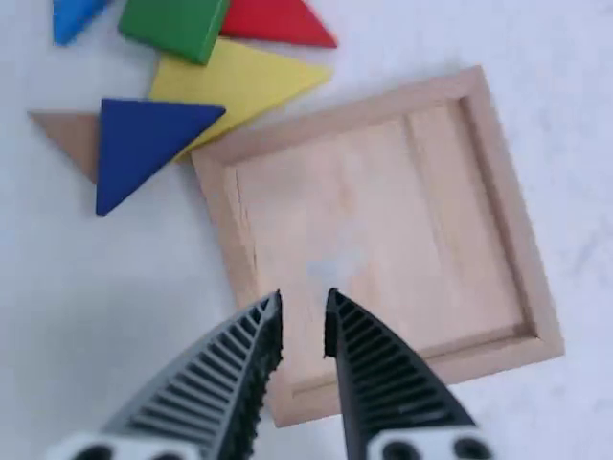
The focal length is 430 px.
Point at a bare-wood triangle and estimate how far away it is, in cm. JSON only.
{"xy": [63, 135], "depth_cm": 17.8}
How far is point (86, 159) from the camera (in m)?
0.178
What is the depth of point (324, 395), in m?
0.179
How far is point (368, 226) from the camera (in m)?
0.177
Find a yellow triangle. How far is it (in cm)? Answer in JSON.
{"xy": [234, 87], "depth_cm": 17.2}
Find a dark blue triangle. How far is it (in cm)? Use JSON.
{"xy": [144, 143], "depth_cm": 17.2}
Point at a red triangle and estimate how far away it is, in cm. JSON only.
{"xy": [278, 21], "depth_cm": 17.1}
